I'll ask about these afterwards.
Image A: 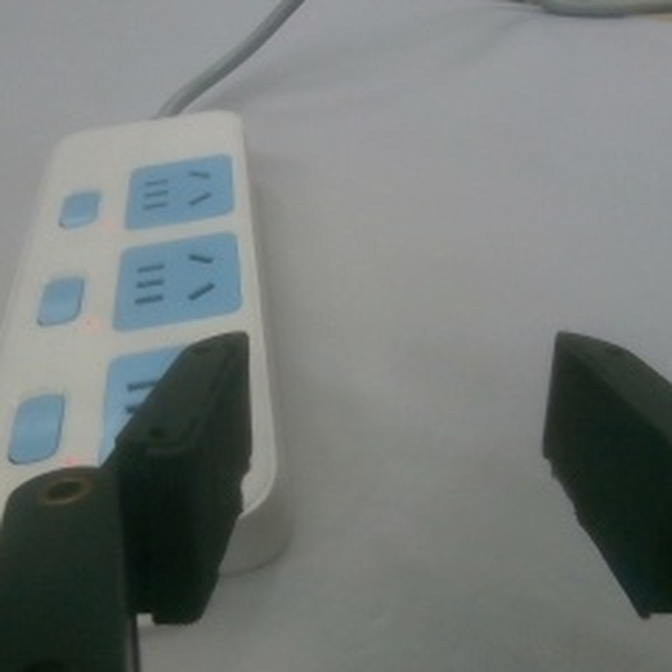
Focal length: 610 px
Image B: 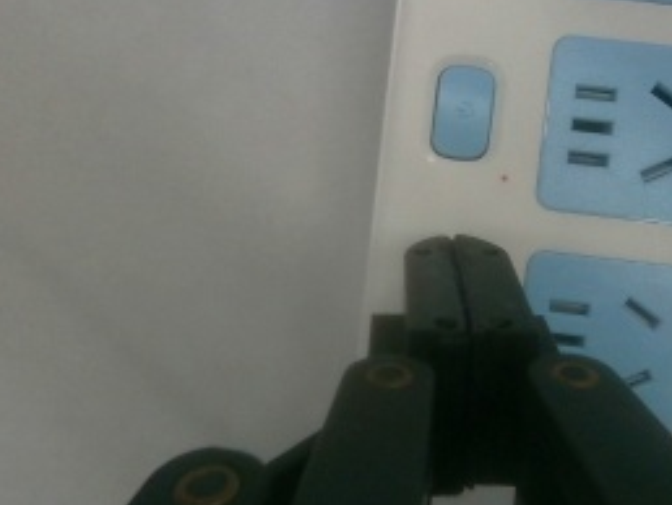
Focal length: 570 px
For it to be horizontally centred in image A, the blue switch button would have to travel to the right.
